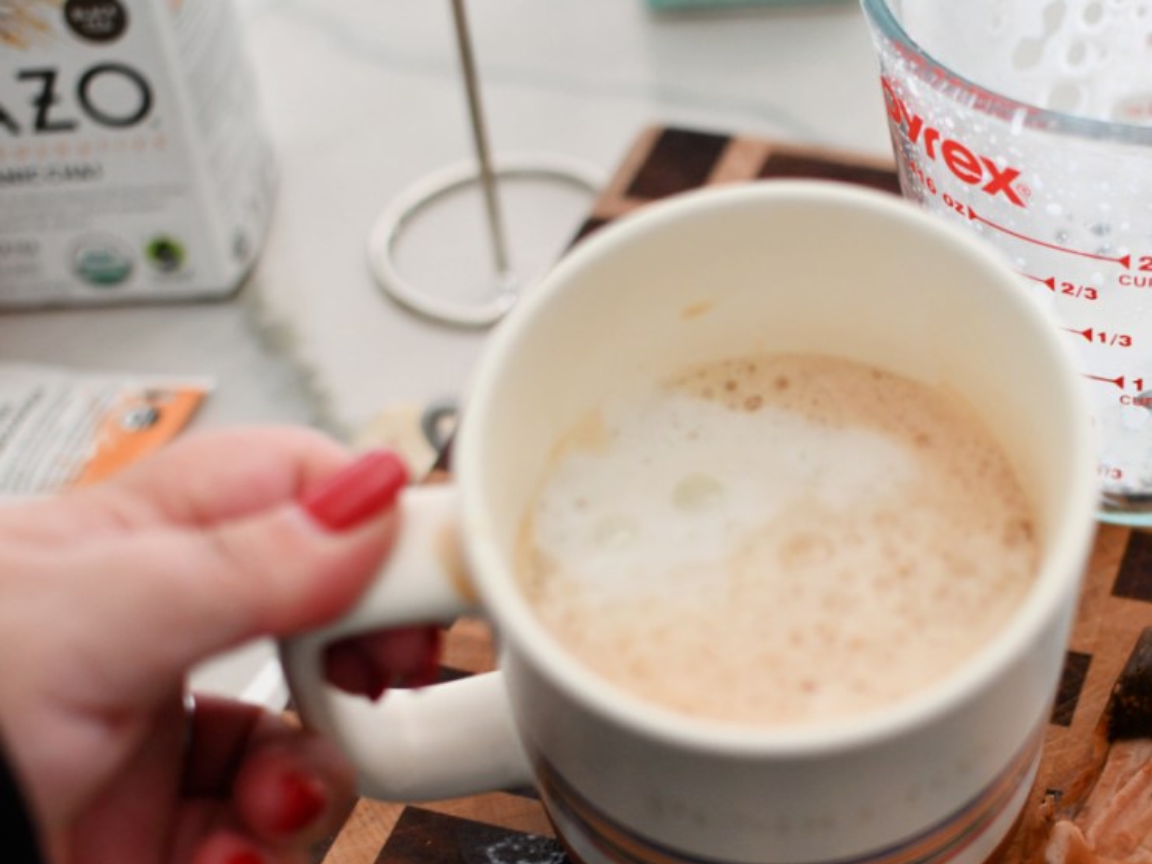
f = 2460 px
Looking at this photo, what's the depth of the mug rim? [millimetres] A rough figure will do. Answer in a sentence.

The mug rim lies at roughly 329 mm from the camera.

Which would the camera see as farther away: the spot at <5, 759> or the spot at <792, 305>? Answer in a sentence.

Between the spot at <5, 759> and the spot at <792, 305>, the greater distance from the camera belongs to the spot at <792, 305>.

distance from camera to the spot at <1124, 794>? [millimetres] A rough figure will do. Answer in a sentence.

The distance from the camera to the spot at <1124, 794> is 415 mm.

Estimate the distance between the camera and the spot at <953, 614>. [millimetres] A rough figure will do. Answer in a sentence.

The image puts the spot at <953, 614> at a depth of 362 mm.

